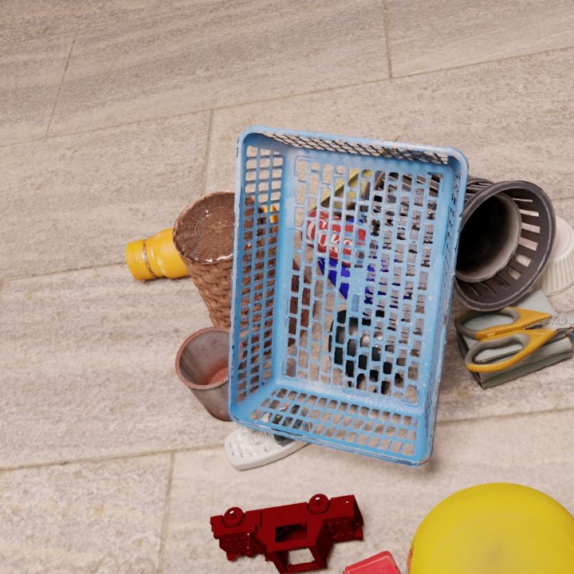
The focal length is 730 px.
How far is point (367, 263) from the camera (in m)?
0.980
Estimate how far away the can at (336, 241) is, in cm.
97.2
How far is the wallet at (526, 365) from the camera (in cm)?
94.2
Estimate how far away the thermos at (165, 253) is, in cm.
111.8
